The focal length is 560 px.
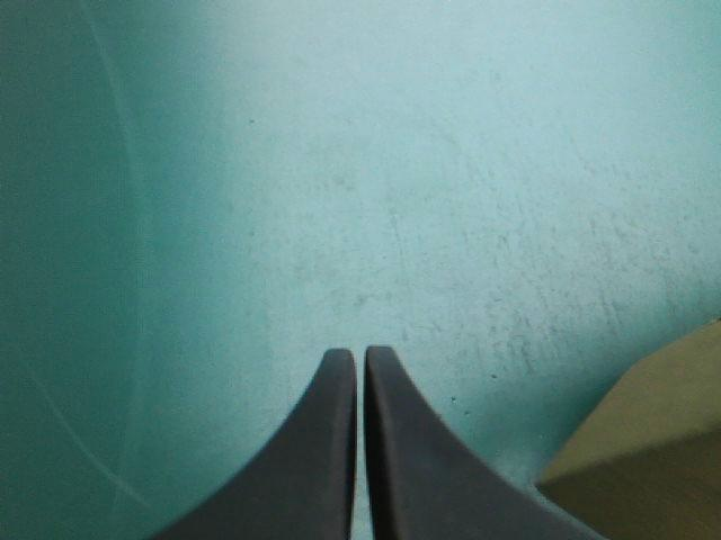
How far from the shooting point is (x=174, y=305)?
319 mm

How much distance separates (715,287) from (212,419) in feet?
1.174

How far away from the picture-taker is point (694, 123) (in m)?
0.473

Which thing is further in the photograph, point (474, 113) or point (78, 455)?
point (474, 113)

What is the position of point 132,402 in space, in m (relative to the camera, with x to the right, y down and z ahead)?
(-0.116, 0.084, 0.293)

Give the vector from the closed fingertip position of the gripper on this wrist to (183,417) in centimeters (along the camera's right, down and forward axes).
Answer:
(-9.3, 6.1, 17.5)

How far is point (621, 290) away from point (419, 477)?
0.364m

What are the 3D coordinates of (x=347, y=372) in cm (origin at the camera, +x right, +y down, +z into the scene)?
(-0.2, 2.4, 10.2)

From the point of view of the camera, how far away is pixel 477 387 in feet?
1.110

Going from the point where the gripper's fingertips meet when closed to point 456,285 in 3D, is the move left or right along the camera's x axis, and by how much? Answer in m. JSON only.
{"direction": "right", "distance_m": 0.065}

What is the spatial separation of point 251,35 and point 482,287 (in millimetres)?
249

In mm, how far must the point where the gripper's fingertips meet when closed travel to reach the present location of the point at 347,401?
28

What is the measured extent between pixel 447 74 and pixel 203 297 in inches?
10.20

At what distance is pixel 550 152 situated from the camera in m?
0.429

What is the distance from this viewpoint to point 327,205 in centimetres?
36.9

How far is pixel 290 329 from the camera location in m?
0.328

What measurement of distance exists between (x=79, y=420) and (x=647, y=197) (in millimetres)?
409

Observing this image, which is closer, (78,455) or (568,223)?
(78,455)

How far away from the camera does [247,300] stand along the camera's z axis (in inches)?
12.99

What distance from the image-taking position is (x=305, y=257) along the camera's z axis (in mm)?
350

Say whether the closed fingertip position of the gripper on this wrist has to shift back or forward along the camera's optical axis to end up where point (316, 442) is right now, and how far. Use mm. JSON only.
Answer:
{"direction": "back", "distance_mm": 40}

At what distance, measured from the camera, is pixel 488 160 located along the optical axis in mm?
414

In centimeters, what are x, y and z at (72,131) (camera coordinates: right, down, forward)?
(-17.7, -7.0, 35.1)

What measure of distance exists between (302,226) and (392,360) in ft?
0.846
